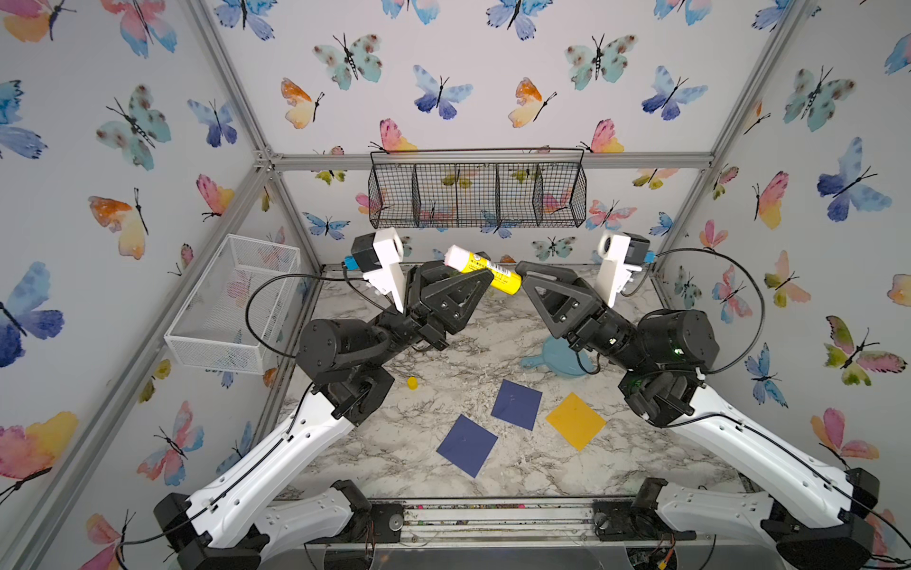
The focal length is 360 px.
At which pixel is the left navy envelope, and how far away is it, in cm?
(467, 444), 86.8 cm
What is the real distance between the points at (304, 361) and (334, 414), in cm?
8.5
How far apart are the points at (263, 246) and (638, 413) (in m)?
0.784
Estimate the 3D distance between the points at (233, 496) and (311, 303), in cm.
86.5
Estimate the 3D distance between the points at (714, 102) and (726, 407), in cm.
78.6
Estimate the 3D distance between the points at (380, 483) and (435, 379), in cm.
28.0
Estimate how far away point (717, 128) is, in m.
0.910
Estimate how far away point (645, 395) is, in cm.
45.0
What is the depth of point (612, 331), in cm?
43.9
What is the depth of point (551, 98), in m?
0.861
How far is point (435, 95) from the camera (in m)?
0.856
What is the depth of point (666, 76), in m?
0.823
